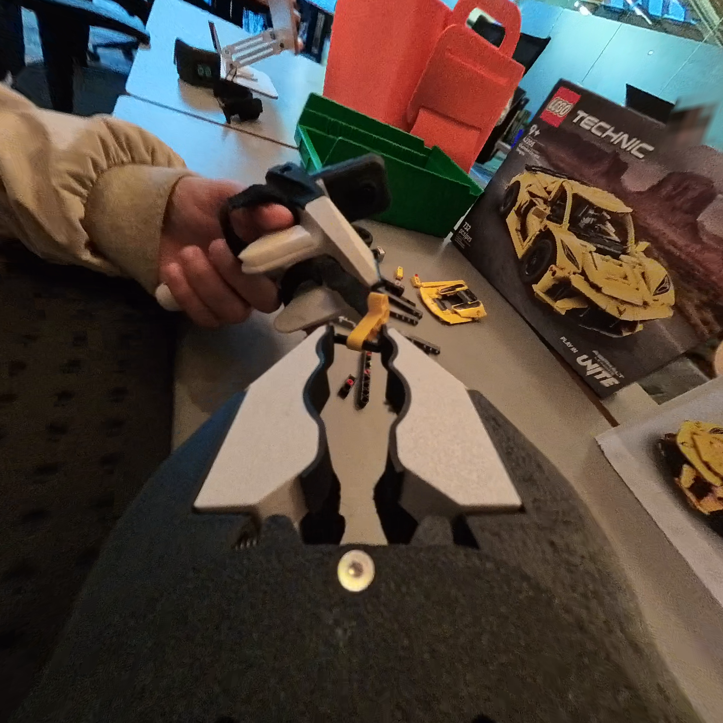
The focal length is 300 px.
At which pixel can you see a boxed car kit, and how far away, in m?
(586,235), 0.423 m

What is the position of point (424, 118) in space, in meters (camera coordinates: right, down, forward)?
(0.127, -0.492, 0.613)

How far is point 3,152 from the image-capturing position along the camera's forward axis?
183mm

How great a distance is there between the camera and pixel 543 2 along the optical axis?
392.9 cm

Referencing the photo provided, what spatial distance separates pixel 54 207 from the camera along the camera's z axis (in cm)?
19.7

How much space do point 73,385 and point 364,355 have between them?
209 millimetres

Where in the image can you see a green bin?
[391,176]

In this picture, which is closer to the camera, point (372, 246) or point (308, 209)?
point (308, 209)

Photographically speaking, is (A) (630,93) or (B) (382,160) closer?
(B) (382,160)

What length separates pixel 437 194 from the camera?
51.1 cm

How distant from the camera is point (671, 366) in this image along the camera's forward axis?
47.91 inches

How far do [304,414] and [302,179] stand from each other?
145 millimetres

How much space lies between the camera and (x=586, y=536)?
5.8 centimetres

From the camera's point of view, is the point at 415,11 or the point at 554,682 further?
the point at 415,11

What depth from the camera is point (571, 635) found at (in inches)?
1.69

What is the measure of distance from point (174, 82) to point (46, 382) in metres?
0.73

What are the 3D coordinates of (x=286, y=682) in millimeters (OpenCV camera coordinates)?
(-10, 41, 39)

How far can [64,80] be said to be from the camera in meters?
0.68

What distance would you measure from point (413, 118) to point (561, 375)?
0.57 metres

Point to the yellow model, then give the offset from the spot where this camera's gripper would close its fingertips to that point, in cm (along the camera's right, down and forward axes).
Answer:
[700, 465], offset (32.6, 11.5, 13.9)
